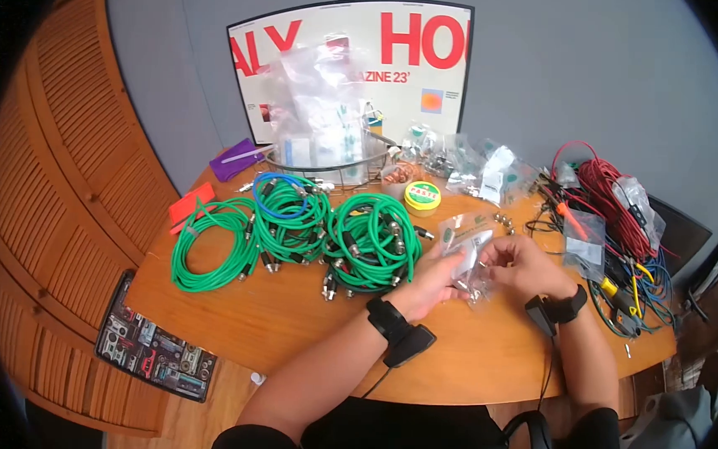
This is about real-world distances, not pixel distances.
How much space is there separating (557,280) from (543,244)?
0.701 feet

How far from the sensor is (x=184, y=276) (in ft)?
1.368

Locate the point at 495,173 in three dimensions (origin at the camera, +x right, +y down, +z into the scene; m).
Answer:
(0.325, -0.124, 0.541)

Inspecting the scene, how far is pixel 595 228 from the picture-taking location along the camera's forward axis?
40.0 centimetres

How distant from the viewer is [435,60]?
1.544ft

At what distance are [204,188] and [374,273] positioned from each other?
1.744 feet

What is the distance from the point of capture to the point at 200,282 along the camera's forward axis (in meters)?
0.415

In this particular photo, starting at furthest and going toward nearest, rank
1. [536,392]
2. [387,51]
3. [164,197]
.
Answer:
[164,197] → [387,51] → [536,392]

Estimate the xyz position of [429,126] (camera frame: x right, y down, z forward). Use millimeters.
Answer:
(178, -254, 607)

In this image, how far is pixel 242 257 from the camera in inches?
17.44

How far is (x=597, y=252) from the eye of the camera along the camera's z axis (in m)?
0.372

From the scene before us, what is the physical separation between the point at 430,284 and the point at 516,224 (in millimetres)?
297

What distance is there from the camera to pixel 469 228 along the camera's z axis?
392 millimetres

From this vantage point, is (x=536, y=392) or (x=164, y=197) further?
(x=164, y=197)

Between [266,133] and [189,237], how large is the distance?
37.7 centimetres

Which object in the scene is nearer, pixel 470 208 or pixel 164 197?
pixel 470 208

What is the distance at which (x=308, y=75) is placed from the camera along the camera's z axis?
45.5 cm

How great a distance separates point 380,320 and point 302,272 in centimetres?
18.8

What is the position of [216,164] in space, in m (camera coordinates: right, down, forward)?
(-0.428, -0.182, 0.664)

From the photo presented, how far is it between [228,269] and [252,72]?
50.1cm

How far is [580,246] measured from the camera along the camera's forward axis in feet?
1.325

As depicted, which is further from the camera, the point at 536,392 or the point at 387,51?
the point at 387,51

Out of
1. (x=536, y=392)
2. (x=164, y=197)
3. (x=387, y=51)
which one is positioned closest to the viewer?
(x=536, y=392)
